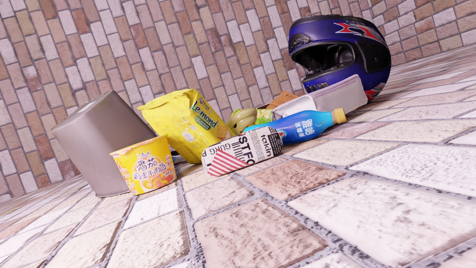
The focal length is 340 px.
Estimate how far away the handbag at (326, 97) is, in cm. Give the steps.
Edge pixels: (275, 119), (362, 85)
Actual span parallel to the image plane ≈ 23.2 cm
Span in pixels = √((362 − 275)² + (119 − 85)²) = 93 px
Depth = focal length × actual span / span in pixels = 340 × 23.2 / 93 = 84.8 cm
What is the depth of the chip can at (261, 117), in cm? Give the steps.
Edge pixels: (231, 116), (273, 116)
Actual span parallel to the image plane ≈ 14.5 cm
Span in pixels = 273 − 231 = 42 px
Depth = focal length × actual span / span in pixels = 340 × 14.5 / 42 = 117.4 cm
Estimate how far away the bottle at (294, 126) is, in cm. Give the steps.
Edge pixels: (244, 133), (346, 118)
Actual span parallel to the image plane ≈ 22.0 cm
Span in pixels = √((346 − 244)² + (133 − 118)²) = 103 px
Depth = focal length × actual span / span in pixels = 340 × 22.0 / 103 = 72.6 cm
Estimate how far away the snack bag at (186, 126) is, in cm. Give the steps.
Edge pixels: (148, 101), (200, 162)
Actual span parallel to the image plane ≈ 20.2 cm
Span in pixels = √((200 − 148)² + (162 − 101)²) = 80 px
Depth = focal length × actual span / span in pixels = 340 × 20.2 / 80 = 85.8 cm
